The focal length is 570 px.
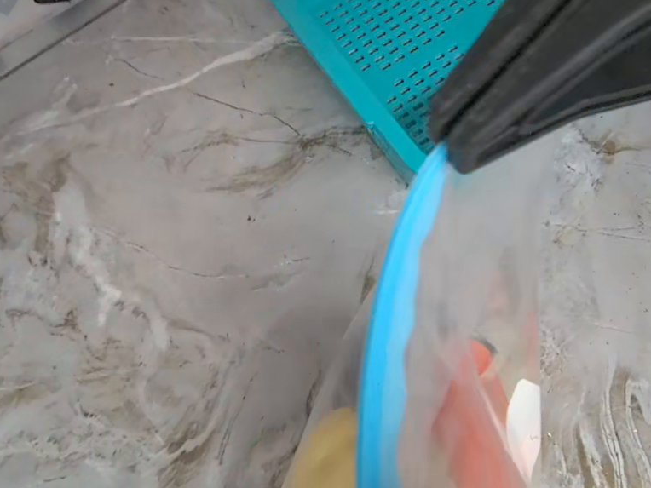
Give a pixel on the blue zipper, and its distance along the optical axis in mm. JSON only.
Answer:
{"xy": [390, 308], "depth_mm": 105}

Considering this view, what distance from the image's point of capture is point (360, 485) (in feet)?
0.333

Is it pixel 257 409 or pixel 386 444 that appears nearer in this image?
pixel 386 444

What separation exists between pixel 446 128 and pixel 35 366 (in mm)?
381

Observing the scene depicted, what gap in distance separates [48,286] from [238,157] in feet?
0.520

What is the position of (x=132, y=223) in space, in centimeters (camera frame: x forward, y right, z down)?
(43.7, -14.1, -1.5)

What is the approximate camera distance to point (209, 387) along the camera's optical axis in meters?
0.402

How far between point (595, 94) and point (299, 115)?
37.0cm

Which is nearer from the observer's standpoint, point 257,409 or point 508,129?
point 508,129

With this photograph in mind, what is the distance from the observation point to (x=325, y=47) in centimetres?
36.7

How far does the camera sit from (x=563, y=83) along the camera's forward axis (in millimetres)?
97

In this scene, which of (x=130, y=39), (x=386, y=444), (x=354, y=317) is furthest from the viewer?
(x=130, y=39)

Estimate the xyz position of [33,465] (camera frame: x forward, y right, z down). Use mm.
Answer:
(385, -182, 129)

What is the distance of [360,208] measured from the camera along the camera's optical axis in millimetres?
445

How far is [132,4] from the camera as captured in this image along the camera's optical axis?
500 millimetres

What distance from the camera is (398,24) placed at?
0.499 meters

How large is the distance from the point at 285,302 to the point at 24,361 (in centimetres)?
17.6

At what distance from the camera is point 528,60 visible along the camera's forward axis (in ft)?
0.310
